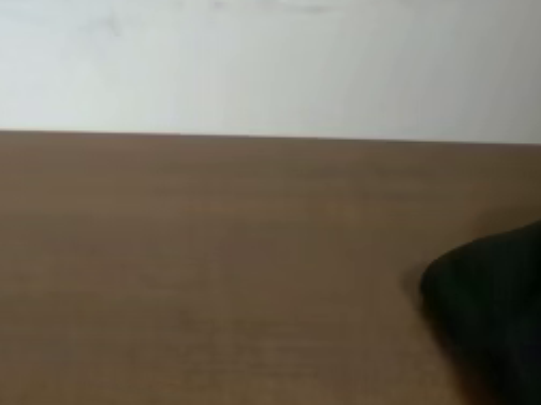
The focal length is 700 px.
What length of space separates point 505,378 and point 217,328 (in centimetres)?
14.9

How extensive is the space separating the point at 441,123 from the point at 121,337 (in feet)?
1.27

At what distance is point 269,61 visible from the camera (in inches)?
24.15

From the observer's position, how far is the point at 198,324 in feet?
1.30

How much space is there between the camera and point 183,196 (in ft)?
1.76

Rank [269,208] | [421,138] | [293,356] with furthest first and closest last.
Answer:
[421,138] > [269,208] > [293,356]

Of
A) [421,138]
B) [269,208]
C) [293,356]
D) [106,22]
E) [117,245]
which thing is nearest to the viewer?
[293,356]

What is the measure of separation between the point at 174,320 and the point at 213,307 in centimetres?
2.6

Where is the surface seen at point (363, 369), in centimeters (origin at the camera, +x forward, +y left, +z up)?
(37.5, -4.8, -8.8)

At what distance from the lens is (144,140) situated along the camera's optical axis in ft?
2.04

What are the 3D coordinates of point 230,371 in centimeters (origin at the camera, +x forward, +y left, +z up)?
(36.4, 2.2, -8.9)

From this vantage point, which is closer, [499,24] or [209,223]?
[209,223]

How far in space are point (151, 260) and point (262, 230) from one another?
0.09 m

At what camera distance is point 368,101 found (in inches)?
25.14

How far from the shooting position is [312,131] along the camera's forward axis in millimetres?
649

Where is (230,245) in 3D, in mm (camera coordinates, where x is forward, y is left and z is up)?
(477, 29, -29)

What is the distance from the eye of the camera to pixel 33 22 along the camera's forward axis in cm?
58.0

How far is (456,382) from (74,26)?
0.42m

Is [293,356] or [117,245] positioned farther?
[117,245]

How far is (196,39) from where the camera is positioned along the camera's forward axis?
600mm

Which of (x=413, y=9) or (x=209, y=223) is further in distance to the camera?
(x=413, y=9)

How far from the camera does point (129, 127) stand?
24.91 inches

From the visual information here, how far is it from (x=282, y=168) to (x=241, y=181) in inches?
1.69
